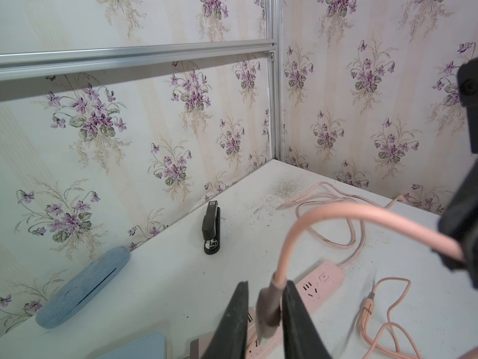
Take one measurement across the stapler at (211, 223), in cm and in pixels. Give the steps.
Physical span ~ 14.2 cm
Edge pixels: (211, 200), (211, 254)
Span in pixels = 254 - 200 = 54 px
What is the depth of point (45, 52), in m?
0.30
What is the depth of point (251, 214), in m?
0.57
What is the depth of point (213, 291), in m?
0.39
